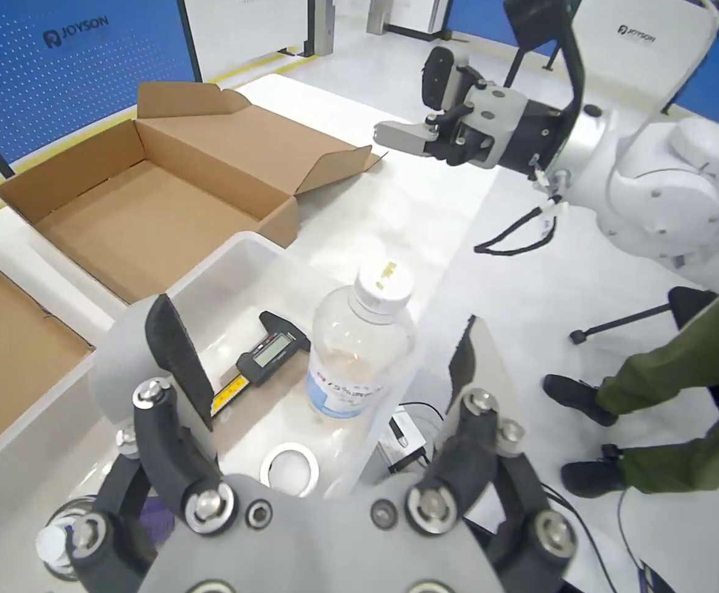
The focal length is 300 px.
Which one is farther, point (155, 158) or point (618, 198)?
point (155, 158)

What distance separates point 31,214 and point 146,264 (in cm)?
19.3

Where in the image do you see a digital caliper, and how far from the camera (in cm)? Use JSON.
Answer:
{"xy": [266, 352], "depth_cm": 29.0}

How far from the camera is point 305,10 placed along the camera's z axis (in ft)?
9.589

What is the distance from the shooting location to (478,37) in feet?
13.014

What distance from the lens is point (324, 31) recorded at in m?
3.107

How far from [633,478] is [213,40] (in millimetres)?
3562

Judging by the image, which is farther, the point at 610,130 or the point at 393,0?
the point at 393,0

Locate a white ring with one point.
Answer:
(289, 469)

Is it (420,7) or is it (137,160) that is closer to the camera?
(137,160)

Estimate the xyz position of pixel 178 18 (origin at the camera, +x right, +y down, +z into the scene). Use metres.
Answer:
(-1.264, -1.979, 1.892)

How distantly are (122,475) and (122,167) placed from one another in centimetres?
54.1

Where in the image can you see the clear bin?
(236, 244)

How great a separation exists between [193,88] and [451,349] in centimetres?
112.5

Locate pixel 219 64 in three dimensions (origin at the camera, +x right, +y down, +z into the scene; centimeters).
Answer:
(-118.6, -198.6, 238.7)

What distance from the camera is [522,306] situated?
54.63 inches

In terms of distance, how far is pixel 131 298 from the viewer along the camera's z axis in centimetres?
31.4

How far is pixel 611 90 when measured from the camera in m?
3.564

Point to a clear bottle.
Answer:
(359, 355)

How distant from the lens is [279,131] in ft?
1.778

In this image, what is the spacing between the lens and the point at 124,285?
32.2 cm
